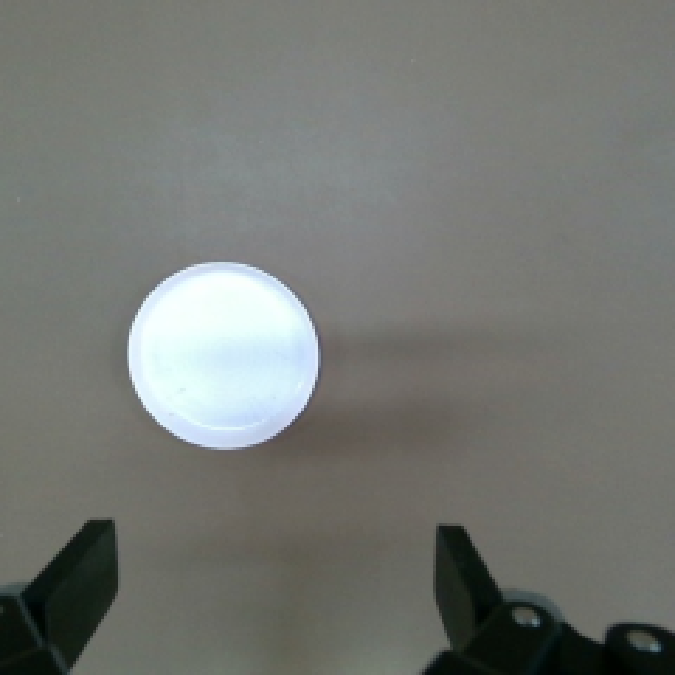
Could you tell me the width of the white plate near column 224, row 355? 7.3 inches.
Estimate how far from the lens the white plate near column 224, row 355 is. 21.3 inches.
